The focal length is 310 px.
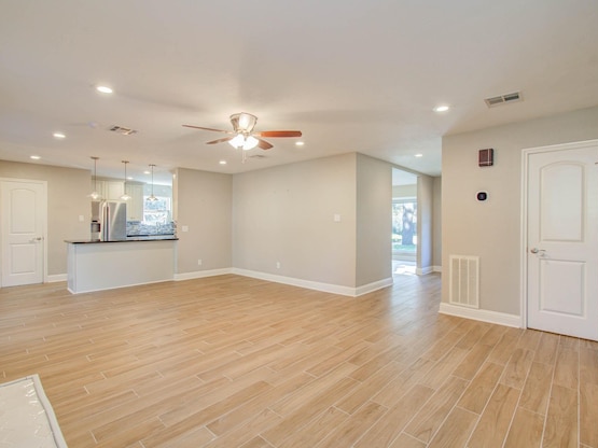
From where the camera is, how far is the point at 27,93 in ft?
9.98

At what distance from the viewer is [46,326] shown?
12.8 feet

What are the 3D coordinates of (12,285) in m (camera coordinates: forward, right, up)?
(6.42, -5.93, -1.28)

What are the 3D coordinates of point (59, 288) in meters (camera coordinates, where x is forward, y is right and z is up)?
(6.23, -4.81, -1.29)

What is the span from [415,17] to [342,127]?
2.20m

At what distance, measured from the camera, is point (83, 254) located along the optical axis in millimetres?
5727

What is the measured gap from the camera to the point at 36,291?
234 inches

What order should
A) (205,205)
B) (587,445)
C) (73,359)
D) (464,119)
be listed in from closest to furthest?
(587,445)
(73,359)
(464,119)
(205,205)

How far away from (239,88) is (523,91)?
2.71 meters

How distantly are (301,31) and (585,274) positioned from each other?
155 inches

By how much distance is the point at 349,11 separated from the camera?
1.86 m

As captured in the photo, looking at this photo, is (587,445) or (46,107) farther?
(46,107)

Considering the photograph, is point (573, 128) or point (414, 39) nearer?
point (414, 39)

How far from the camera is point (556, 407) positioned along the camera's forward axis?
7.16 ft

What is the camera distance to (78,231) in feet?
24.0

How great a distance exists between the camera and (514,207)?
12.6ft

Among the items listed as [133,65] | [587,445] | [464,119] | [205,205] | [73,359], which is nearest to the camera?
[587,445]

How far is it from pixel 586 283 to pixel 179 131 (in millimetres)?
5344

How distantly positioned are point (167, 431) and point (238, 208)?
620cm

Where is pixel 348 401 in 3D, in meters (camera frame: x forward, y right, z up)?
(2.27, 0.37, -1.31)

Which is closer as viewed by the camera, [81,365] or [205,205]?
[81,365]

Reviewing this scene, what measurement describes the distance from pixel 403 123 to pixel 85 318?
4998mm

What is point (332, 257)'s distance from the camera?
19.2 feet
